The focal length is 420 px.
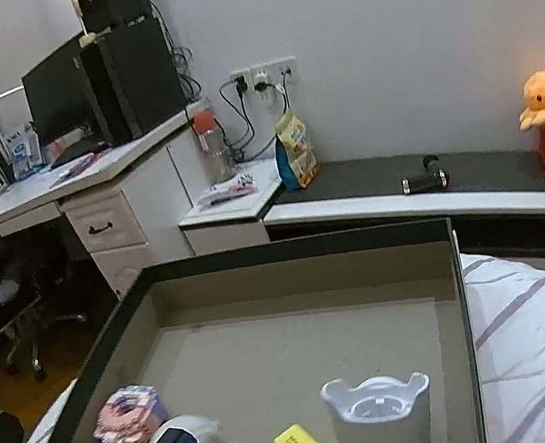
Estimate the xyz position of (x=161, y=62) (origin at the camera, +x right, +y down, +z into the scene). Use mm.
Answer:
(-401, -555, 1368)

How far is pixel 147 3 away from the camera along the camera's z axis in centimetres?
129.5

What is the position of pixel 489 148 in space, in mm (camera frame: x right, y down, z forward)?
(666, -259, 1214)

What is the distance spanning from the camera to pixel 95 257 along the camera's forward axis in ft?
4.454

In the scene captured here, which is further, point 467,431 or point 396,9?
point 396,9

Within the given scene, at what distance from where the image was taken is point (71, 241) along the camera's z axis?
2.171 meters

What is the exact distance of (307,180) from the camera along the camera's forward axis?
1.360m

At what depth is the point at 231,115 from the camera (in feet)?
4.967

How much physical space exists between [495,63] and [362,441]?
122.5cm

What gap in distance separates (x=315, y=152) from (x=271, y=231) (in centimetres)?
38.4

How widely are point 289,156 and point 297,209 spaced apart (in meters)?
0.180

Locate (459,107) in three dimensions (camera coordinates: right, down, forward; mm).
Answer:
(549, -375, 1190)

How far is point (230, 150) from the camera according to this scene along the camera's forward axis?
158.6 centimetres

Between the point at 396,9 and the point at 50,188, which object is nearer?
the point at 396,9

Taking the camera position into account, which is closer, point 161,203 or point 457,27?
point 457,27

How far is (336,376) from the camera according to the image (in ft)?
0.898

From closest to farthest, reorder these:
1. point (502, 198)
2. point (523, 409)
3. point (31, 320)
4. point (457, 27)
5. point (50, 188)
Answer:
point (523, 409) < point (502, 198) < point (457, 27) < point (50, 188) < point (31, 320)

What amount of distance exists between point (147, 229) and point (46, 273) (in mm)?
877

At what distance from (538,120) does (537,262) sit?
1.256ft

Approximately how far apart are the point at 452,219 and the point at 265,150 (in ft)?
2.518

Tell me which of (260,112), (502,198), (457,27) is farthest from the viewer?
(260,112)

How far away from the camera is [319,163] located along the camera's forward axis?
1.480 m

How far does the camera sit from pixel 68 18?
1.559m
